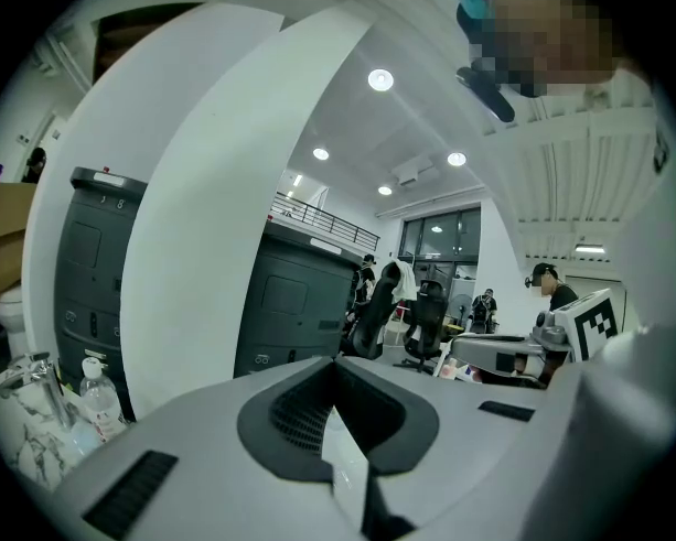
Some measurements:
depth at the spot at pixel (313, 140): 13.7 ft
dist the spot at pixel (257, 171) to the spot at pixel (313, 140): 17.9 ft
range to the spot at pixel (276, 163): 0.8 ft
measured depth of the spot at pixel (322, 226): 20.4 ft
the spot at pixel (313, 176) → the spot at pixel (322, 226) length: 6.3 ft
